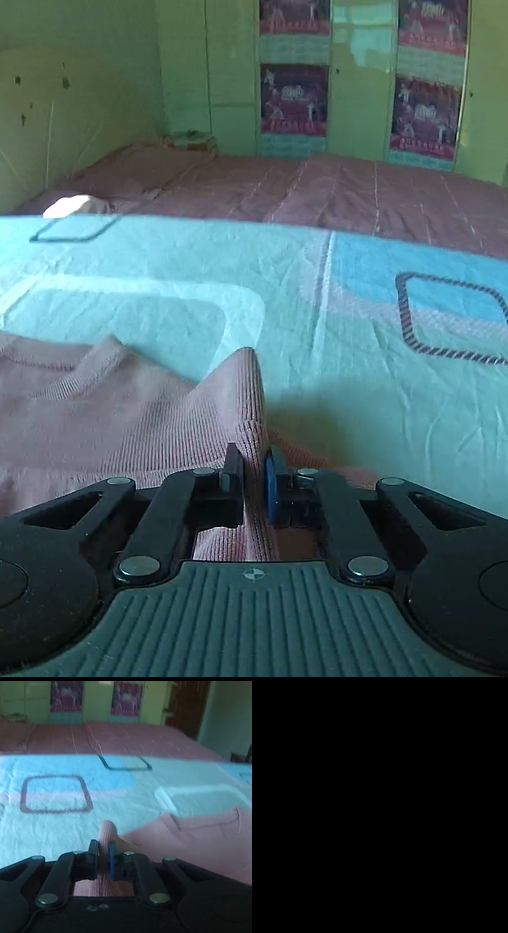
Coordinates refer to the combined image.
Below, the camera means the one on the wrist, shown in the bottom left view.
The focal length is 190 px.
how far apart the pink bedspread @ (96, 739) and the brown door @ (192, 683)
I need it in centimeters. About 261.7 centimeters
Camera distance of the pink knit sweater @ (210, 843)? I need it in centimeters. About 24.6 centimeters
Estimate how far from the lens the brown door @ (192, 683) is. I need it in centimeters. About 263.6 centimeters
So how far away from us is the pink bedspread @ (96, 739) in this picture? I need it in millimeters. About 1197 millimeters
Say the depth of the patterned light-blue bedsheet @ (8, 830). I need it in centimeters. About 19.7 centimeters
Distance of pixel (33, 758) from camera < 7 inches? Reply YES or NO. NO
